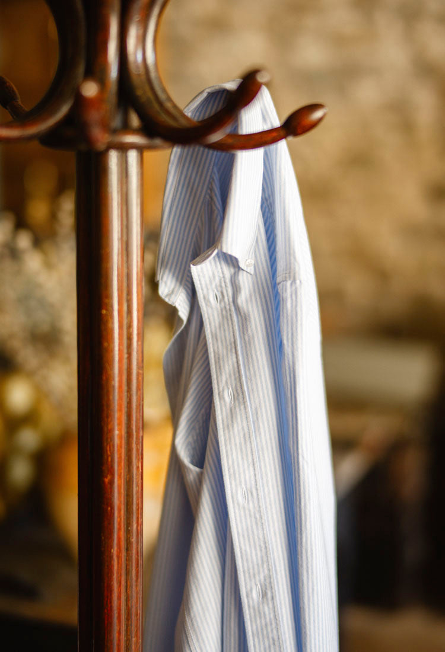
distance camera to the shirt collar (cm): 86
